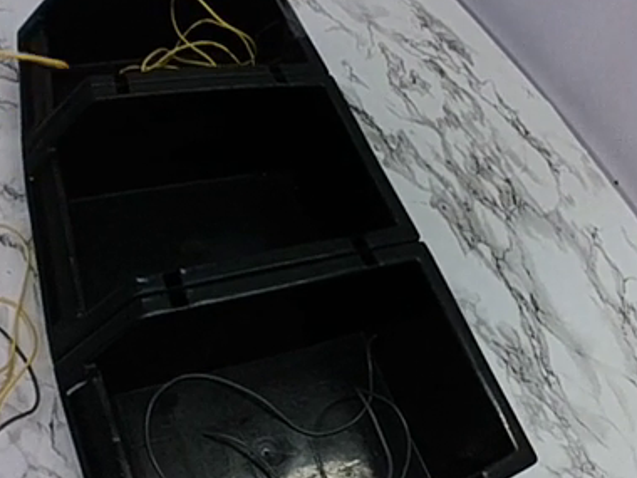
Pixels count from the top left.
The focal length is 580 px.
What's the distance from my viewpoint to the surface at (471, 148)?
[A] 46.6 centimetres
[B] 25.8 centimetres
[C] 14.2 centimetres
[A] 46.6 centimetres
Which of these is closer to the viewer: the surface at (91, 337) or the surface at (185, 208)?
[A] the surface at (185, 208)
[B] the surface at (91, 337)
[B] the surface at (91, 337)
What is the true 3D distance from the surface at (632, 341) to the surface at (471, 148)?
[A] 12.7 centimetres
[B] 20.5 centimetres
[B] 20.5 centimetres
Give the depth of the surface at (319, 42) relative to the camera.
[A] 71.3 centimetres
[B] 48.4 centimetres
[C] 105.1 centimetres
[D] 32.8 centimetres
[B] 48.4 centimetres
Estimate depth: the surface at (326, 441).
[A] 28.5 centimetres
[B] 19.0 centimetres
[A] 28.5 centimetres
